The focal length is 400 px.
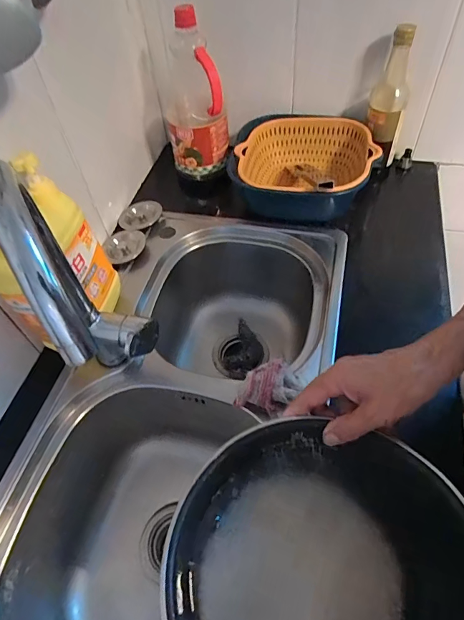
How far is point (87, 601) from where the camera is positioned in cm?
55.4

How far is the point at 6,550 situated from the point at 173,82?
2.650 ft

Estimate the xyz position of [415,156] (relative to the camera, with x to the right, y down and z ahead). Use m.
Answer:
(0.382, -0.319, 0.829)

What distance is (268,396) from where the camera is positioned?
505 mm

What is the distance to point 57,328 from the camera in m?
0.258

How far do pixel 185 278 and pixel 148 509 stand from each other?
1.528 feet

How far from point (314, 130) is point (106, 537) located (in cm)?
82.0

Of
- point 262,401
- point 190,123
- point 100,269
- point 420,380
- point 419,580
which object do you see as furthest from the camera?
point 190,123

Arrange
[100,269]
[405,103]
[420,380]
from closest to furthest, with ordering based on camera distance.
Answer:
[420,380], [100,269], [405,103]

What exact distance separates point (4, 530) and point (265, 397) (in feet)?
1.165

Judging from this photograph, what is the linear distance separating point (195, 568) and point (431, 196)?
0.816 metres

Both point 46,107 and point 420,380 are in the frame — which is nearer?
point 420,380

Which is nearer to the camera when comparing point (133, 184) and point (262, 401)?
point (262, 401)

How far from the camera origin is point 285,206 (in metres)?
0.696

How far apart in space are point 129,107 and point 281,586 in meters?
0.842

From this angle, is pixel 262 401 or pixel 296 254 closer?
pixel 262 401

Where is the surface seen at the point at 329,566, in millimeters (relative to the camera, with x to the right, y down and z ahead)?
(88, 230, 361)

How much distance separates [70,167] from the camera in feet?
2.062

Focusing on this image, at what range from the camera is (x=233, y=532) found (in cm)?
36.4

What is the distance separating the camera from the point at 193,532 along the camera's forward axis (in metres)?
0.356

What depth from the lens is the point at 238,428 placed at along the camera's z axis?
0.601 meters

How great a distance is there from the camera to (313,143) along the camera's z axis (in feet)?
2.699

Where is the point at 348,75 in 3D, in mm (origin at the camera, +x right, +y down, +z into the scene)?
(241, -487, 826)
